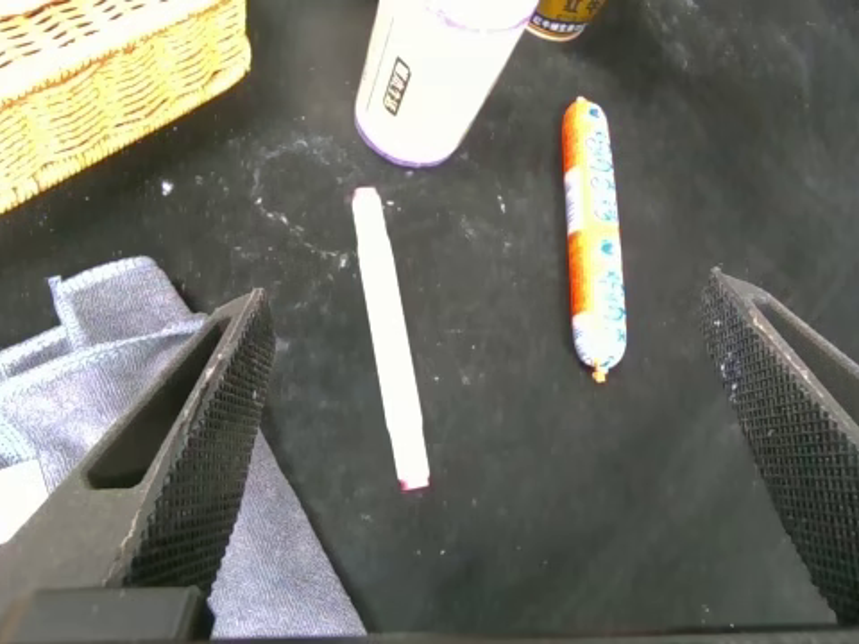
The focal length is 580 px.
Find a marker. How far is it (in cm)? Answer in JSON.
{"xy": [385, 340], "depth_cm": 28.1}
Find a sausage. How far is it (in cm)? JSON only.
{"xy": [593, 233], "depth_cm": 31.8}
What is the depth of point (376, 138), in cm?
31.4
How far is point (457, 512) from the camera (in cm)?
27.2
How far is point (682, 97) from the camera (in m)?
0.412
